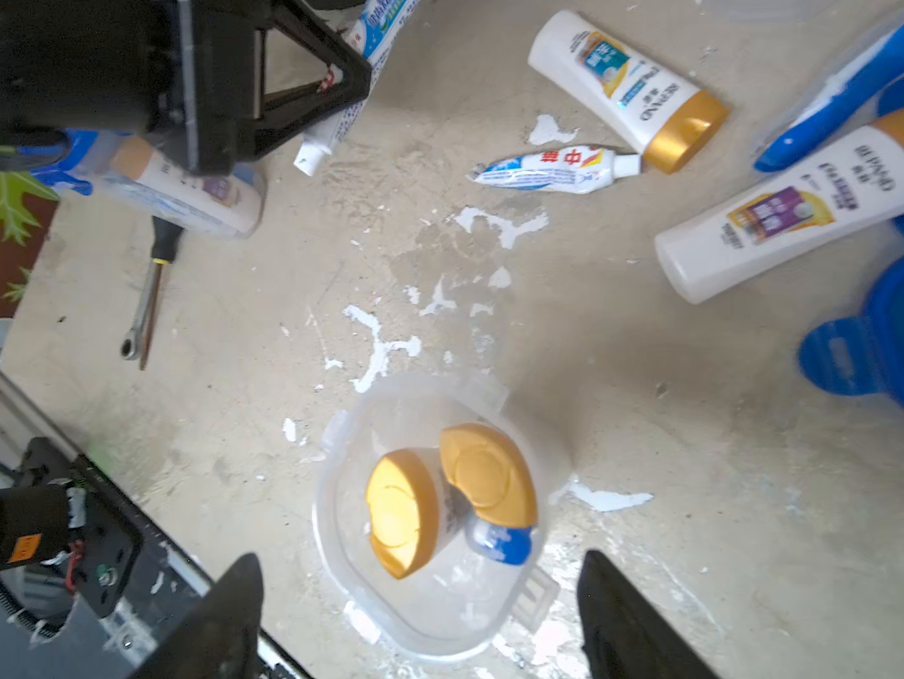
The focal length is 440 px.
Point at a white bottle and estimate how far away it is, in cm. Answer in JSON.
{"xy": [895, 161], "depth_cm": 19.5}
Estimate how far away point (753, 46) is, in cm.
24.9
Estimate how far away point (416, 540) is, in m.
0.156
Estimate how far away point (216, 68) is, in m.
0.139
